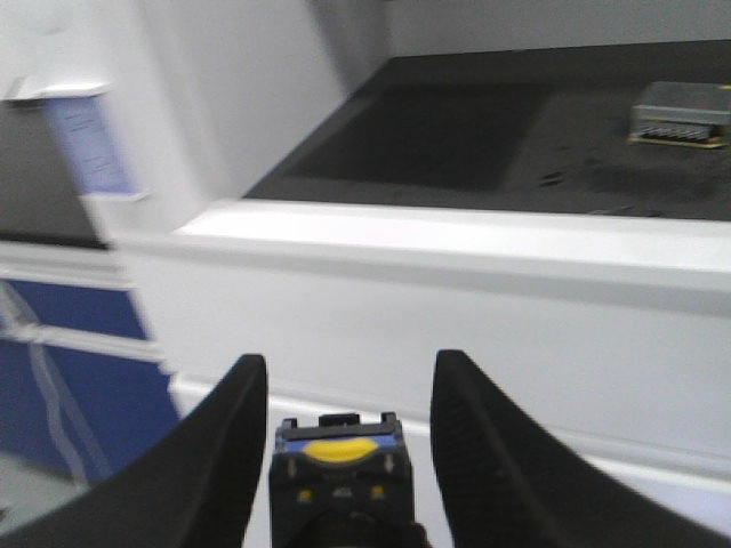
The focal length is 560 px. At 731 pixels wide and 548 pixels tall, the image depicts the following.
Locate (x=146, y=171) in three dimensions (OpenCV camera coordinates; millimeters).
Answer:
(-204, -76, 563)

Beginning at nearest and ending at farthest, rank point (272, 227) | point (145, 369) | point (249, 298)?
point (272, 227)
point (249, 298)
point (145, 369)

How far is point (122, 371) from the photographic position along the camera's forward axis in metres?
1.036

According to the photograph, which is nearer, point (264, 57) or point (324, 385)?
point (324, 385)

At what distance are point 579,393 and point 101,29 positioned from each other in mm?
537

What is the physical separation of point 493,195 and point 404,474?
512mm

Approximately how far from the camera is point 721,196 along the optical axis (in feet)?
1.742

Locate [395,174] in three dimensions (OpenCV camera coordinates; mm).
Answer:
(52, -90, 678)

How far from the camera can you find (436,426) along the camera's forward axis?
114mm

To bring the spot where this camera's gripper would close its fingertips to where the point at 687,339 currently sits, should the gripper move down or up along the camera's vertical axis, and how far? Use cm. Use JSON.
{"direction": "down", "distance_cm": 4.3}

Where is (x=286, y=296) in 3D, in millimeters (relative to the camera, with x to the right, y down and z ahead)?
(-70, 50, 595)

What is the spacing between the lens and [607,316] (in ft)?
1.541

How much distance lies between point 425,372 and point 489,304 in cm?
12.1

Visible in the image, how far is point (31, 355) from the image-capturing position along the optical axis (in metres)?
1.111

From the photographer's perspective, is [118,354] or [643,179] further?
[118,354]

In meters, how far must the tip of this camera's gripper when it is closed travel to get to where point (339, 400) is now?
0.565

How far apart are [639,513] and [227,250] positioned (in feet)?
1.765

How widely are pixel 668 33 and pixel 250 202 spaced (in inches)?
34.29

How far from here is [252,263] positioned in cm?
58.3

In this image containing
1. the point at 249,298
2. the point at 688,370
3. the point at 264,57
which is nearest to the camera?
the point at 688,370

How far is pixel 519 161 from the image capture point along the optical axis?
658 millimetres

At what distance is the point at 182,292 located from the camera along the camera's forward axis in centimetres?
65.2

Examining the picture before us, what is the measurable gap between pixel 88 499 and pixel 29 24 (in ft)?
1.834

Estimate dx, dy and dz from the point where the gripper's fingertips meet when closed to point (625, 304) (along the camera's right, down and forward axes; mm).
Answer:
(219, 15, 336)

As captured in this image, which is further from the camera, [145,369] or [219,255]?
[145,369]

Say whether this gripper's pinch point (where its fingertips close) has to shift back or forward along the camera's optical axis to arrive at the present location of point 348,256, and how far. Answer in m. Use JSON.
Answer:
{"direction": "forward", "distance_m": 0.407}

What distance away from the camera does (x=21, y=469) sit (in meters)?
1.508
